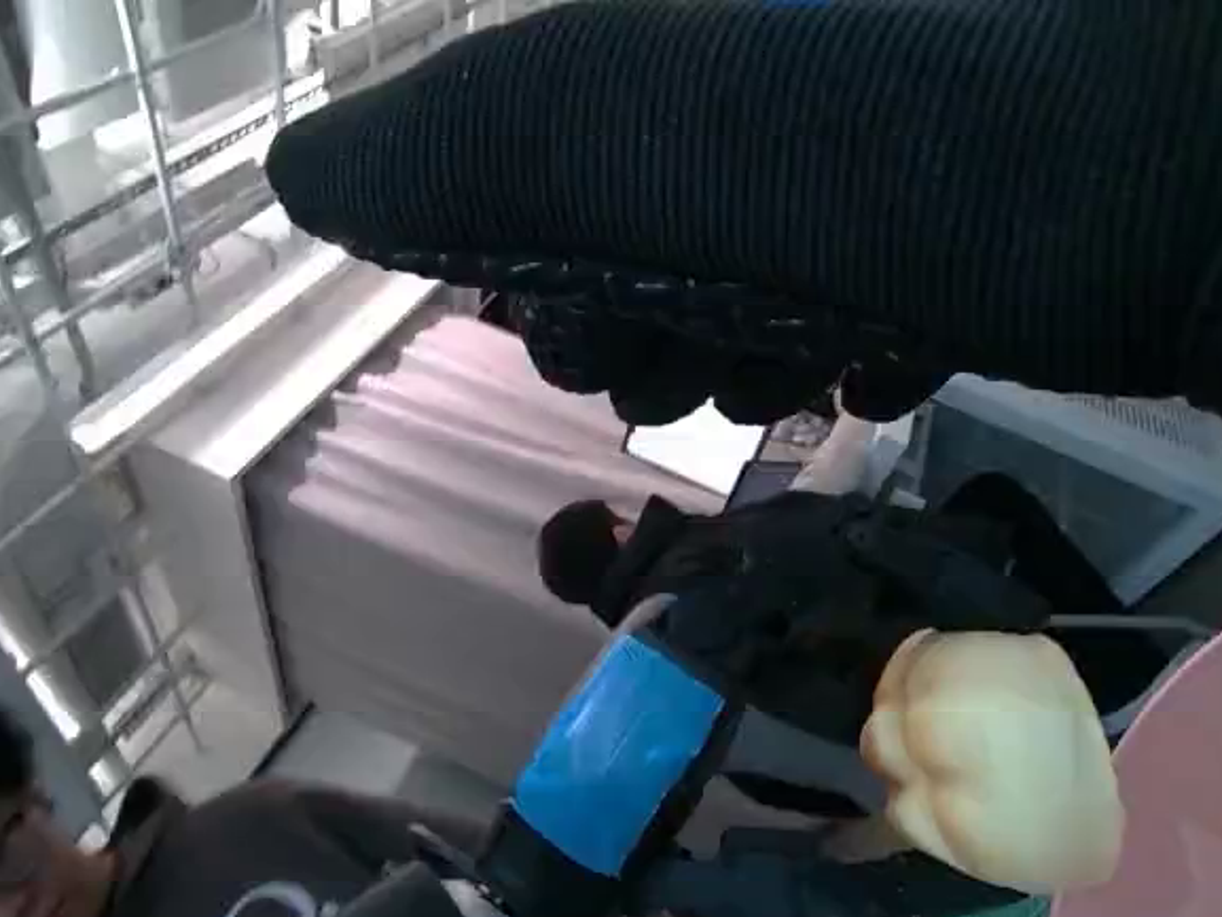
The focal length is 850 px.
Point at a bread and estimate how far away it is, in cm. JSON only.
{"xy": [983, 735], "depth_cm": 16.4}
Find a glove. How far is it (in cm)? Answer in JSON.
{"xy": [748, 202], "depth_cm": 9.4}
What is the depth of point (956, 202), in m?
0.089
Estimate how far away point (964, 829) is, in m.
0.164
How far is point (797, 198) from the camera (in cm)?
9.3
